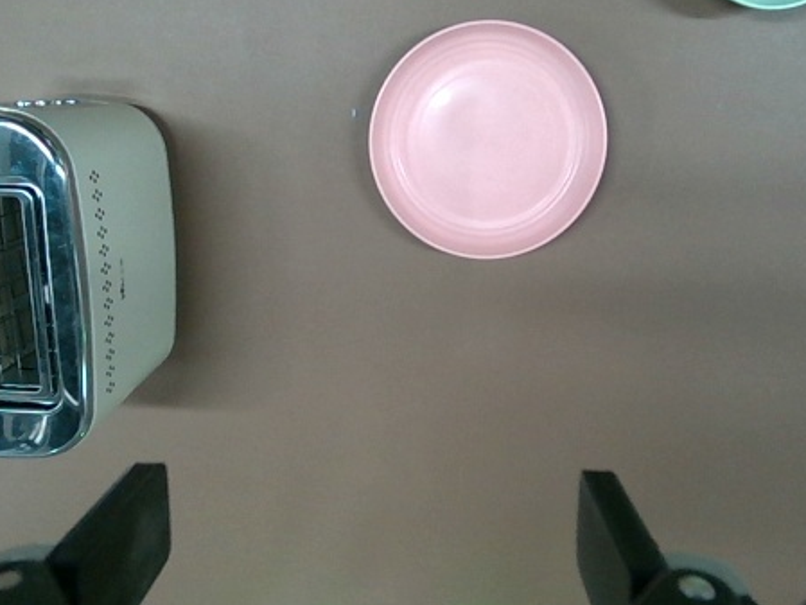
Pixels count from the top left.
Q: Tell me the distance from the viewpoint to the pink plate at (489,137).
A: 60.6 centimeters
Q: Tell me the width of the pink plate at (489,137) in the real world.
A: 20.3 centimeters
